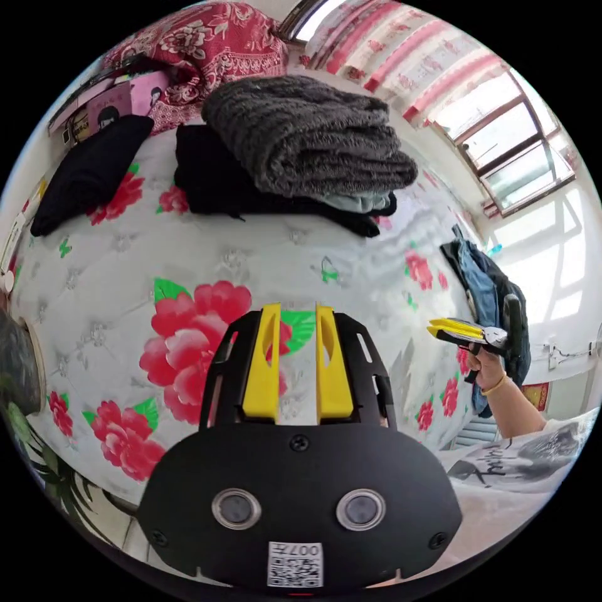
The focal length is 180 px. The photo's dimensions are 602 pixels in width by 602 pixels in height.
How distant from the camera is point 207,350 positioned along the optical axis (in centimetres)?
19.5

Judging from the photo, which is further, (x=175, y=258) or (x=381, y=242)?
(x=381, y=242)

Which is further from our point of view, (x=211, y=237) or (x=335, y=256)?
(x=335, y=256)

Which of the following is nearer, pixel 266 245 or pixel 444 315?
pixel 266 245

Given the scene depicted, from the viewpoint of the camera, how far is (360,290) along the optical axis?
0.309 metres

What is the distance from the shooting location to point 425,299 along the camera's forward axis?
39.7cm

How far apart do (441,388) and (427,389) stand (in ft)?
0.267

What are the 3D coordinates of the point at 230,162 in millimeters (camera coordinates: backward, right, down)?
(-193, -105, -209)

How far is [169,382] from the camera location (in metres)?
0.166

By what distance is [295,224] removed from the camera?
29.2cm

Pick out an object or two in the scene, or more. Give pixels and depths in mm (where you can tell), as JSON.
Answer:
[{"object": "red floral pillow", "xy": [207, 43]}, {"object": "gray wool pants", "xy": [313, 138]}, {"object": "bed", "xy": [350, 275], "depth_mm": 309}, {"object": "window", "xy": [520, 156]}]

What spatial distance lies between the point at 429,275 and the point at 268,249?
0.467 m

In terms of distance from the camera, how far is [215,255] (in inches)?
8.84

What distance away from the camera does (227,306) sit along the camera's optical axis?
217mm

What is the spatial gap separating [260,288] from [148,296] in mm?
155

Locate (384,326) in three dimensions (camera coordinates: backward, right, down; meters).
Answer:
(-0.313, 0.157, 0.040)

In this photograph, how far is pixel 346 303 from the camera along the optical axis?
290mm

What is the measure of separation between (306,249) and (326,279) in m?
0.061
